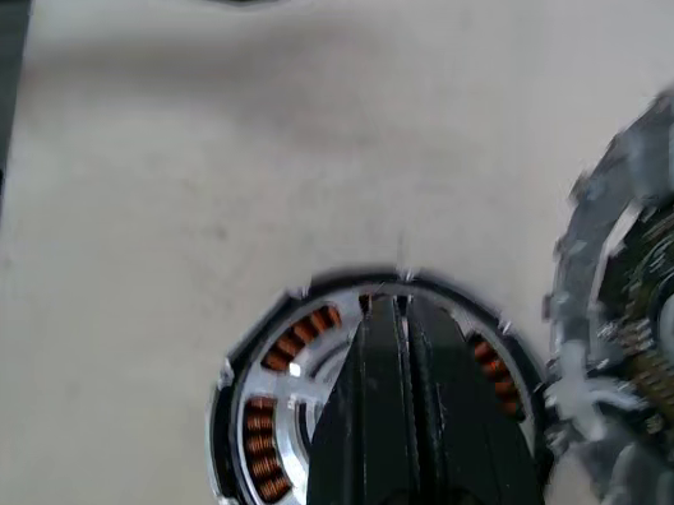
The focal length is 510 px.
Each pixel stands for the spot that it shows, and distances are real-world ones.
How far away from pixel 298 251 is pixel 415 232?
0.045 m

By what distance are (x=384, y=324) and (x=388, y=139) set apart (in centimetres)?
15.7

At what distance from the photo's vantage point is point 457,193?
20.6 cm

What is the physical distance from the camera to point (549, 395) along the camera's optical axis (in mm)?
133

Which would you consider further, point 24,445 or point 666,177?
point 24,445

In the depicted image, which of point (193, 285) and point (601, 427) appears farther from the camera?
point (193, 285)

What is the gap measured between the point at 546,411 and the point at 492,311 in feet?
0.102

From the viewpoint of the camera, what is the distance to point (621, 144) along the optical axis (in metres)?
0.113

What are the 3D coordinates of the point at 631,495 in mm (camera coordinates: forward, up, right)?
(104, -51, 61)

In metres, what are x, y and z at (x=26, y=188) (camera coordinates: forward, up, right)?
(0.213, 0.027, -0.131)

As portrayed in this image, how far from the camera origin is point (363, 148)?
0.225 meters

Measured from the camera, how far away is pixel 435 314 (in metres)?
0.092

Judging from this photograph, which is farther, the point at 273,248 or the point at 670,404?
the point at 273,248

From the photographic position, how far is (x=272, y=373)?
145 mm

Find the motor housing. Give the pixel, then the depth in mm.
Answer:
(264, 412), 141 mm

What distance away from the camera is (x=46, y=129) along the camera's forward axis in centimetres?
23.8

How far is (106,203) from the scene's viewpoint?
207 millimetres

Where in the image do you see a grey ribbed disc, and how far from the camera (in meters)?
(672, 318), 0.102 meters

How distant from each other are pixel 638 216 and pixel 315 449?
90mm
